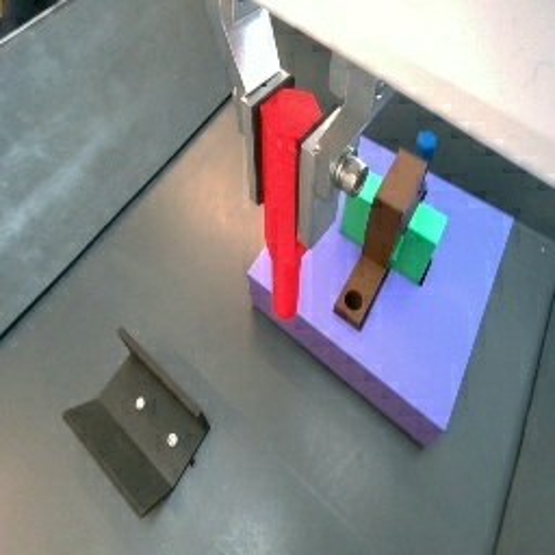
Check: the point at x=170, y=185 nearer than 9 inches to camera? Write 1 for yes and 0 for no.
0

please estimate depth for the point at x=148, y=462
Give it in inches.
It's about 13.5 inches away.

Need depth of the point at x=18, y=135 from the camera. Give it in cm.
Close to 42.5 centimetres.

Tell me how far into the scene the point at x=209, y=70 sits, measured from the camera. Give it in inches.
It's 22.8 inches away.

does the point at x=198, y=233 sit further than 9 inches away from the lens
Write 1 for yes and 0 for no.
1

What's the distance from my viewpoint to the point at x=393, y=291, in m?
0.367 metres.

